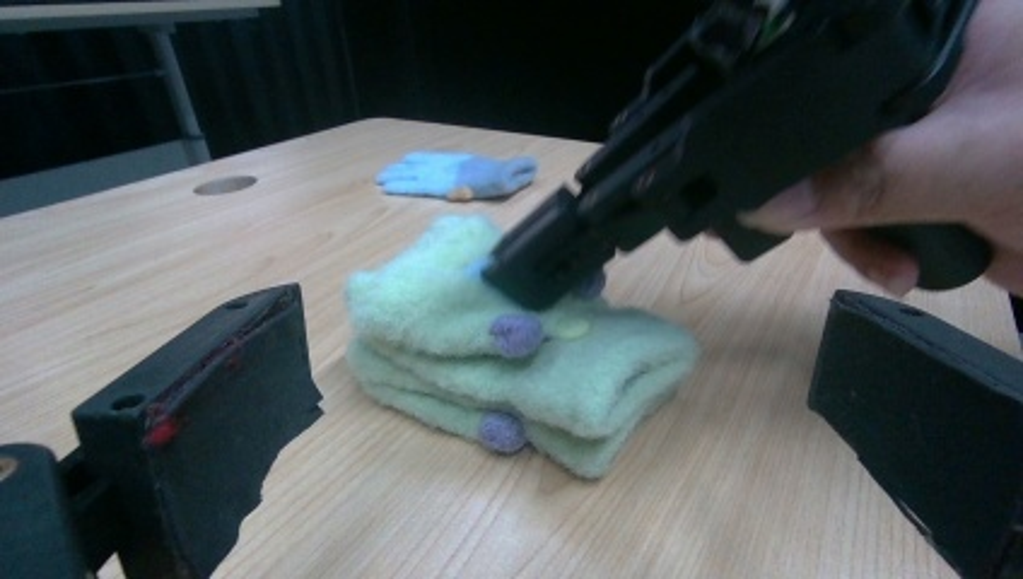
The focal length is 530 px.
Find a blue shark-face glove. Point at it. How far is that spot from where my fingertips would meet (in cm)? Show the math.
Where the fingertips would meet: at (556, 324), depth: about 11.4 cm
Blue shark-face glove: at (449, 174), depth: about 40.4 cm
Forward = object depth - fingertip depth = 40.4 - 11.4 = 29.0 cm
Right of the fingertips: about -5.7 cm
Down from the fingertips: about -9.6 cm
Total distance = sqrt(forward^2 + right^2 + down^2) = sqrt(29.0^2 + (-5.7)^2 + (-9.6)^2) = 31.1 cm
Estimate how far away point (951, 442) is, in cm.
6.8
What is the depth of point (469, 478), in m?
0.167
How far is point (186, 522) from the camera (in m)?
0.062
